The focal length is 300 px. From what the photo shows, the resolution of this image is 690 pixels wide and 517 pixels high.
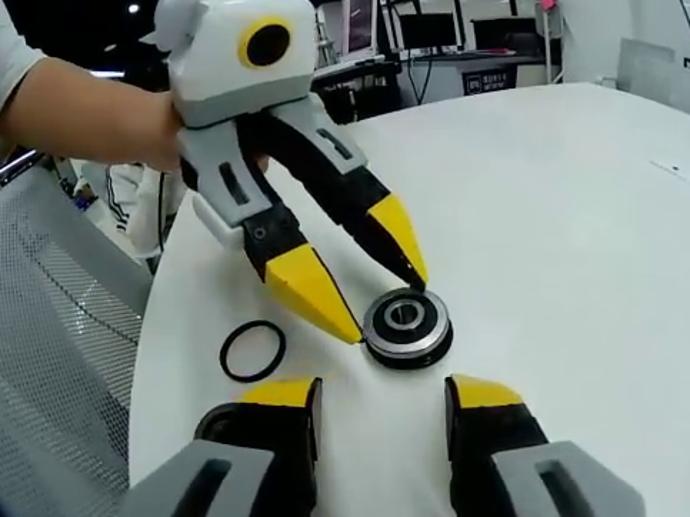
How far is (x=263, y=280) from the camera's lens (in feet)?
0.42

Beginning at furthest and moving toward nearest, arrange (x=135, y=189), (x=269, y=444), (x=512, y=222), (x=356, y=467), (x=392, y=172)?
(x=135, y=189), (x=392, y=172), (x=512, y=222), (x=356, y=467), (x=269, y=444)

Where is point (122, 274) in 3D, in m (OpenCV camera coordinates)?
(-0.230, 0.021, 0.249)

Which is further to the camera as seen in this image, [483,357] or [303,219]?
[303,219]

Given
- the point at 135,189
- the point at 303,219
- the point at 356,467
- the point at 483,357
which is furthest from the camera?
the point at 135,189

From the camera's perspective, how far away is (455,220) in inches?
8.78

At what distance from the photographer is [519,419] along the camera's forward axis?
66 millimetres

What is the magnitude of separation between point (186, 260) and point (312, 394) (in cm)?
24.3

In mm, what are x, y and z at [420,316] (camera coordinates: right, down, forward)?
(35, 28, 138)

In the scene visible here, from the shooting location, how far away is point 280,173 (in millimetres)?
410

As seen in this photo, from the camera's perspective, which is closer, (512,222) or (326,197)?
(326,197)

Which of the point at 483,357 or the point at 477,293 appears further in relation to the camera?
the point at 477,293

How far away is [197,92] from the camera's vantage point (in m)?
0.11

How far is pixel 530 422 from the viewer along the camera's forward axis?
6.3 cm

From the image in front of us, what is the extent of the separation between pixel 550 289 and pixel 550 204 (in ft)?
0.33

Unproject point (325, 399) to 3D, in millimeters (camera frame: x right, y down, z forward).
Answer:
(-11, 69, 137)

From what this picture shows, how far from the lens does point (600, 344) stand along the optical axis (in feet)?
0.35

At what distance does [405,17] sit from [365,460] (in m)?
2.59

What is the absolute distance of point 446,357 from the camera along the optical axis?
138 mm

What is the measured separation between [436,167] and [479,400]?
272mm

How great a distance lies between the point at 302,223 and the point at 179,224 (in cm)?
20.5

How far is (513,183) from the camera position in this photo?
0.801ft

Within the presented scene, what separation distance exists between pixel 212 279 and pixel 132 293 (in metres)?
0.11
